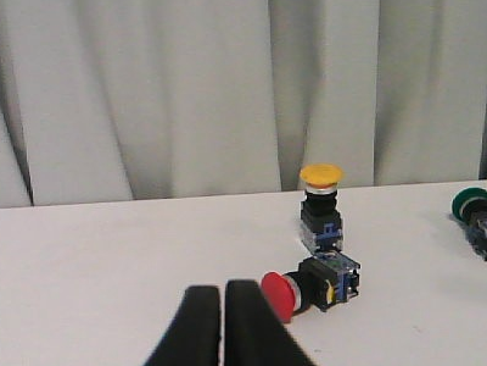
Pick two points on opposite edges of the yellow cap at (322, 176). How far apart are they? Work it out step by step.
Actual size ≈ 3.8 cm
Endpoints: (300, 176), (342, 176)
Size in pixels = 342 − 300 = 42 px
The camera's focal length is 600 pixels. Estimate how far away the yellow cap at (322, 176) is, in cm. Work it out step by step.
Depth = focal length × actual size ÷ size in pixels = 600 × 3.8 ÷ 42 = 54.3 cm
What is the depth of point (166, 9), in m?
0.599
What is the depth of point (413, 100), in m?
0.645
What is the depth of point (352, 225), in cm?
60.8
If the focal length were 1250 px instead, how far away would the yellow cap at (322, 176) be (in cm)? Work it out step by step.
Depth = focal length × actual size ÷ size in pixels = 1250 × 3.8 ÷ 42 = 113.1 cm
